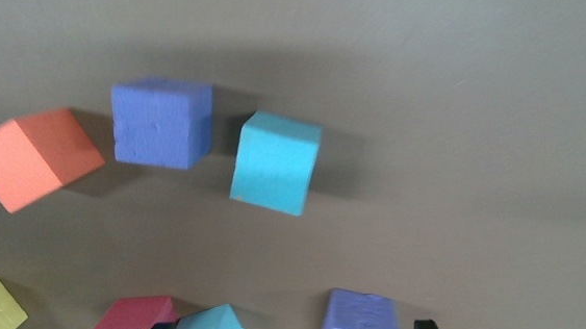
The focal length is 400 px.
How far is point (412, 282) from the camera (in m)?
0.396
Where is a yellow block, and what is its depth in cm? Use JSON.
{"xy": [6, 315], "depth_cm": 42.0}
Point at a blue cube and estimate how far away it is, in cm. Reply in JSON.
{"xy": [161, 116], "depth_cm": 28.7}
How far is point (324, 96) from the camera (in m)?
0.336
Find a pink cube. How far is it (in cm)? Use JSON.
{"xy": [127, 321], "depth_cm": 38.8}
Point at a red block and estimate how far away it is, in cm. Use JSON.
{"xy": [40, 152], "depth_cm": 30.8}
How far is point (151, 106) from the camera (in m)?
0.284
